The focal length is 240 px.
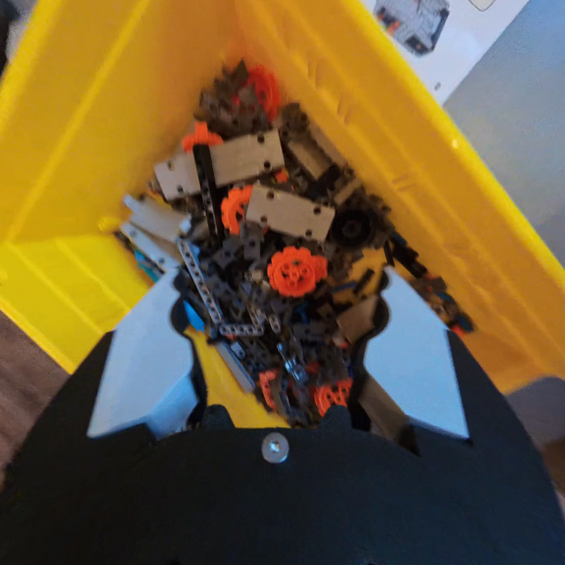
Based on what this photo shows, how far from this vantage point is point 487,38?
0.148m

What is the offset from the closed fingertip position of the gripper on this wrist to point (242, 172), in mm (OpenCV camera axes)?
(-27, -62, 12)

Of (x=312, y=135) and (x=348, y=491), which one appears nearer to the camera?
(x=348, y=491)

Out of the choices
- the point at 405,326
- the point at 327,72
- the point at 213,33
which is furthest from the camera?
the point at 213,33

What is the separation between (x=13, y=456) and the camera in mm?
1522

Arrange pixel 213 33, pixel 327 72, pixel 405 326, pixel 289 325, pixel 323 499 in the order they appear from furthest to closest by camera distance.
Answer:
pixel 289 325, pixel 213 33, pixel 327 72, pixel 405 326, pixel 323 499

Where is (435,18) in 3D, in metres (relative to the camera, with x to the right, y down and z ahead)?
(0.096, -0.165, 0.148)

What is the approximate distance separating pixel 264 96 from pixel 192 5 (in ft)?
0.191

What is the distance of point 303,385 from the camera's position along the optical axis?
0.203m

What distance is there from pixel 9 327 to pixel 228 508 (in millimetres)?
1878

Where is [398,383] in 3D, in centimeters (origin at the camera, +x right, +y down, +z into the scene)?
(3.2, 2.8, 6.7)

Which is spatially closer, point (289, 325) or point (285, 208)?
point (285, 208)

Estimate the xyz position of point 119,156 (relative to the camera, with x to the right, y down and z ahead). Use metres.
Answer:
(-0.108, -0.083, 0.157)

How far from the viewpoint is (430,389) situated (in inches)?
2.57

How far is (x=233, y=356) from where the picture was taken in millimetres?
218

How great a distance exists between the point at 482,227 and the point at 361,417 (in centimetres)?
15.0

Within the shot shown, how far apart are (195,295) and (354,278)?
0.134 metres

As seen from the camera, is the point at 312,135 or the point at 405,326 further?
the point at 312,135

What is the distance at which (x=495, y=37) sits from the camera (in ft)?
0.482

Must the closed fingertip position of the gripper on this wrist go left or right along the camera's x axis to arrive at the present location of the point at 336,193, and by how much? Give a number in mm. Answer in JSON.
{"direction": "right", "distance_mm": 38}

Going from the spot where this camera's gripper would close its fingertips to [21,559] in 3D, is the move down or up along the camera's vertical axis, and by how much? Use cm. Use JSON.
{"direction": "down", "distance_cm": 6.1}

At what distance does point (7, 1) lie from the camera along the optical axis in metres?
0.171

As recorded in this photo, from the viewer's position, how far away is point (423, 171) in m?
0.103

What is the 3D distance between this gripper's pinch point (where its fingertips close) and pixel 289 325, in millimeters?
71

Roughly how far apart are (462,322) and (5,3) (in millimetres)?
408

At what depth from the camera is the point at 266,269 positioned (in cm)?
18.9

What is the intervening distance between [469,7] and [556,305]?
18.4 centimetres
